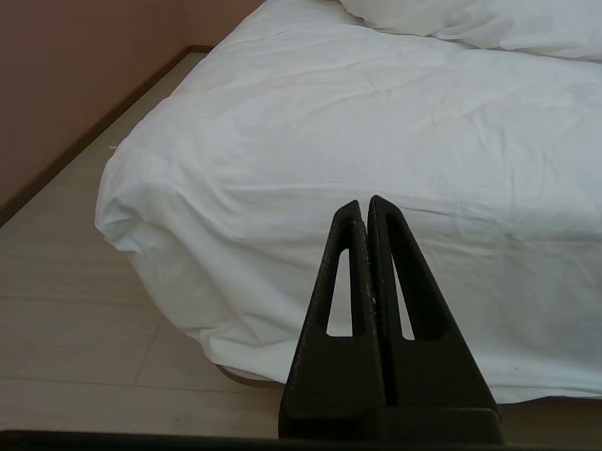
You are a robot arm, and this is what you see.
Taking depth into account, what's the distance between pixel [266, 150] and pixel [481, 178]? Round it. 8 inches.
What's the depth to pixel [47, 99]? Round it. 54 inches.
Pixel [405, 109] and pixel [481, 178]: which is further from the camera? Pixel [405, 109].
